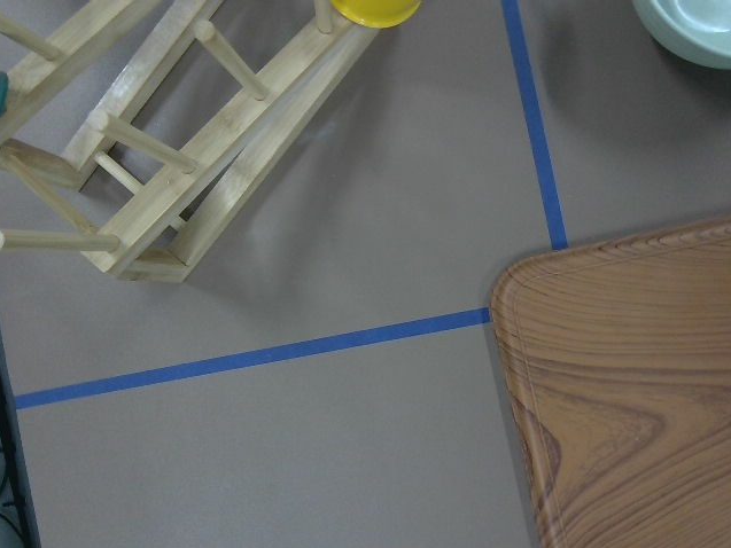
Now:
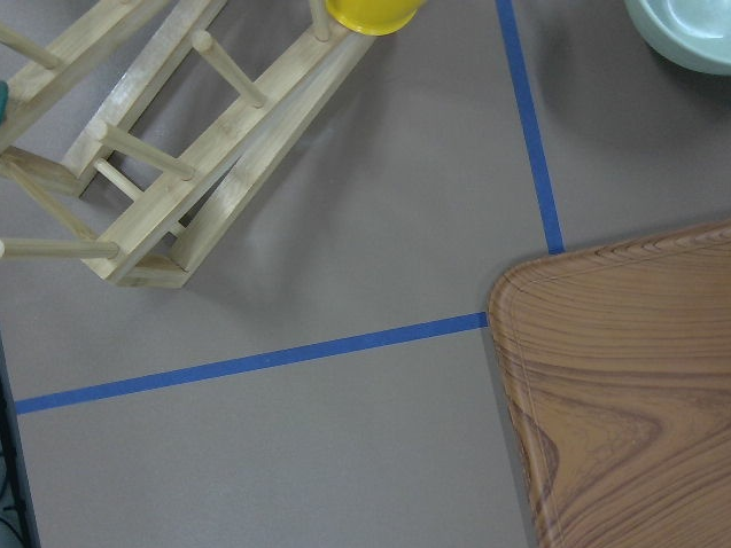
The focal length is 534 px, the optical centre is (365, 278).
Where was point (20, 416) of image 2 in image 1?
[19, 411]
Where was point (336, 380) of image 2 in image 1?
[338, 375]
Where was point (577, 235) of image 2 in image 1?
[581, 230]
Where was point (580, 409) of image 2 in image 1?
[582, 406]
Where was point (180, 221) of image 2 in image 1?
[181, 215]
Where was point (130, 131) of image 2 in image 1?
[131, 123]
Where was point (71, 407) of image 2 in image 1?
[71, 402]
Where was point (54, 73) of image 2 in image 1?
[55, 65]
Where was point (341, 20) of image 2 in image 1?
[344, 12]
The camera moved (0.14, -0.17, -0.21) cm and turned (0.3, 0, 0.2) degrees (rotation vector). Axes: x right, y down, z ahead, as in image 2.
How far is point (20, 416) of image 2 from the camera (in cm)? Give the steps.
In image 1: (19, 411)
Lens distortion: small
With the camera's turn undone = (19, 411) rotated by (-0.3, 0, -0.2) degrees = (19, 415)
Shift in x = 19 - 20 = -1 px, too small to triangulate
Estimated depth ≈ 38.8 cm
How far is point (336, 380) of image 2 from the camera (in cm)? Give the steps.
In image 1: (338, 375)
Lens distortion: small
With the camera's turn undone = (338, 375) rotated by (-0.3, 0, -0.2) degrees = (338, 378)
Shift in x = 338 - 336 = 2 px, too small to triangulate
Estimated depth ≈ 36.1 cm
